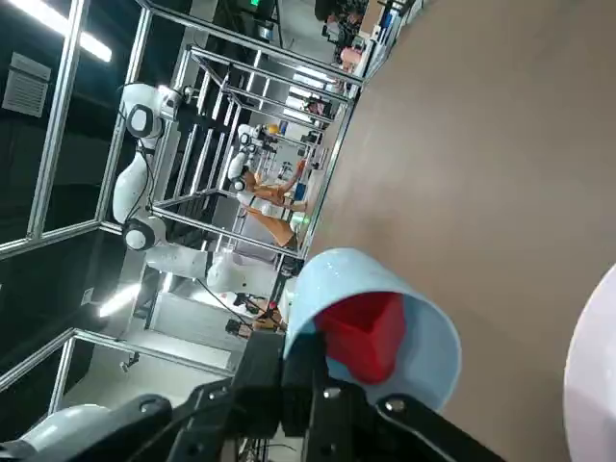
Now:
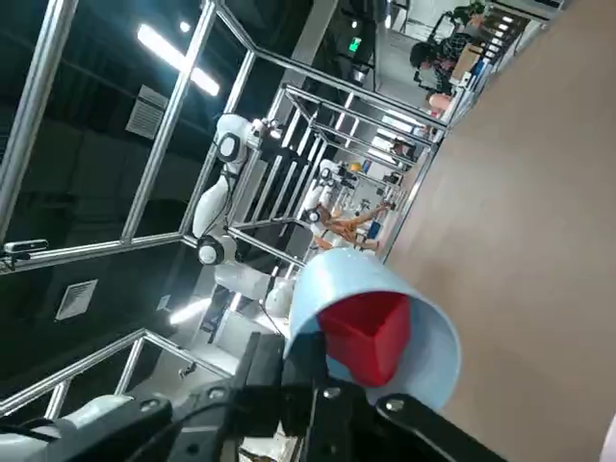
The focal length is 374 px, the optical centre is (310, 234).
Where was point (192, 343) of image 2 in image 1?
[127, 332]
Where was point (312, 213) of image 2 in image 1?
[236, 182]
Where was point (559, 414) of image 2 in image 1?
[516, 339]
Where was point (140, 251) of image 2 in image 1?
[52, 246]
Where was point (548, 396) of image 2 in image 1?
[503, 325]
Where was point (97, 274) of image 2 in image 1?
[3, 279]
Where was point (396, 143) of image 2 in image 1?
[310, 102]
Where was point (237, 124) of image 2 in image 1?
[146, 94]
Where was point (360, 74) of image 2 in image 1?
[265, 30]
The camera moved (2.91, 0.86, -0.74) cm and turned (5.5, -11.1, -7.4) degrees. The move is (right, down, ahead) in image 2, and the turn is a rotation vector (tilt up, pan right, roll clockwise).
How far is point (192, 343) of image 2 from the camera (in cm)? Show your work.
Same point in image 1: (127, 332)
Lens distortion: small
Without the rotation = (127, 332) rotated by (-5.5, 11.1, 7.4) degrees = (194, 344)
Shift in x = 194 - 192 = 2 px, too small to triangulate
Estimated depth ≈ 643.8 cm
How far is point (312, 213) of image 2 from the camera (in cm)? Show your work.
Same point in image 1: (236, 182)
Lens distortion: small
Without the rotation = (236, 182) rotated by (-5.5, 11.1, 7.4) degrees = (314, 215)
Shift in x = 314 - 312 = 2 px, too small to triangulate
Estimated depth ≈ 331.7 cm
